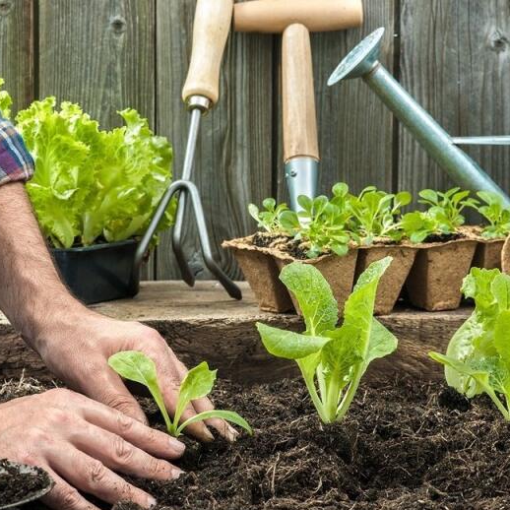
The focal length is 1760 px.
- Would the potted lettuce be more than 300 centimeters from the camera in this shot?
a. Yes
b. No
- b
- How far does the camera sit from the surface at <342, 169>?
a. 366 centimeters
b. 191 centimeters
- b
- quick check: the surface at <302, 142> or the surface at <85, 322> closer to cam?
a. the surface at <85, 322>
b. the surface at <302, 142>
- a
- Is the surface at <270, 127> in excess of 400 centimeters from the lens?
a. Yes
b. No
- b
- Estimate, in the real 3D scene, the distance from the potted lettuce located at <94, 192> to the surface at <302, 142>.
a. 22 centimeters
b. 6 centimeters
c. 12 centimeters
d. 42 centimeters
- a
